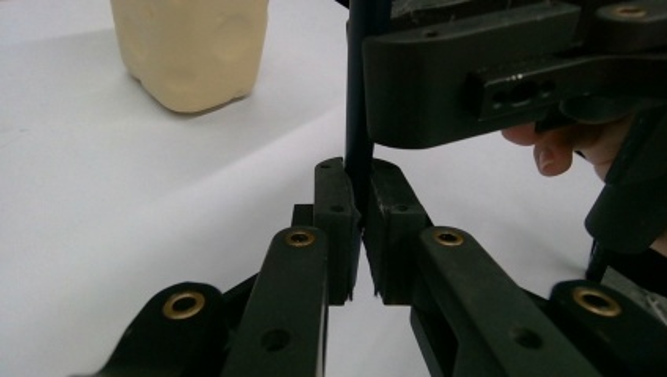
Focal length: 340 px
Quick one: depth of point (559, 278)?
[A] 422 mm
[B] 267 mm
B
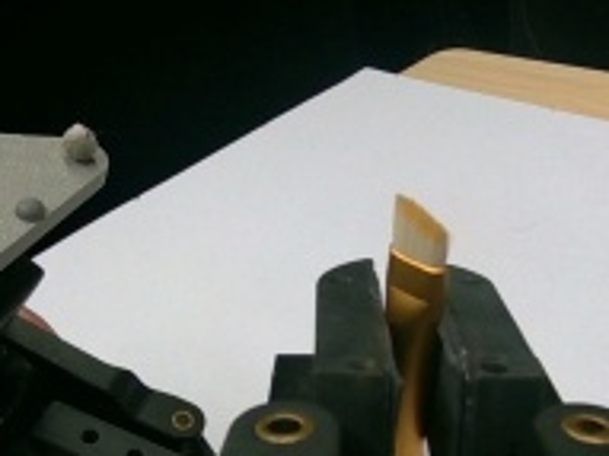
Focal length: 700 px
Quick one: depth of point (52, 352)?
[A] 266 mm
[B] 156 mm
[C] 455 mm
B
